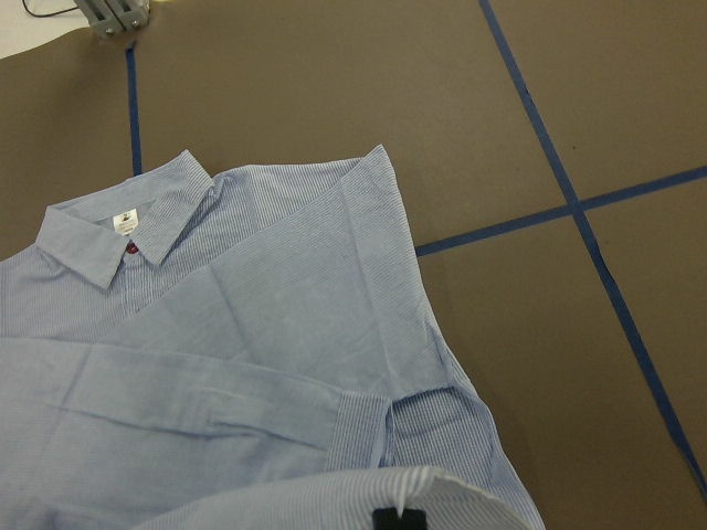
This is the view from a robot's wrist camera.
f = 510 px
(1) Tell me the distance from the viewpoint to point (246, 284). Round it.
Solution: 0.46 meters
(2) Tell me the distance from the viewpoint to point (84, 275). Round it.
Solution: 0.49 meters
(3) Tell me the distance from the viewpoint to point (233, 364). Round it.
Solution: 0.44 meters
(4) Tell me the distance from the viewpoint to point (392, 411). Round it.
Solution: 0.40 meters
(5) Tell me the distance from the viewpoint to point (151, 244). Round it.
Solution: 0.49 meters
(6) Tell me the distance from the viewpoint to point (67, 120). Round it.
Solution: 0.57 meters
